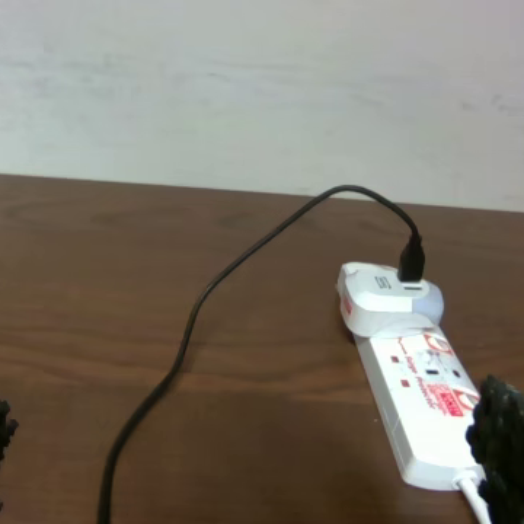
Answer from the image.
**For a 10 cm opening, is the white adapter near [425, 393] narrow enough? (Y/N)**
Y

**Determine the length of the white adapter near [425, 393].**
Looks like 6.2 in.

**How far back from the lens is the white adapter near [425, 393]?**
11.4 in from the camera.

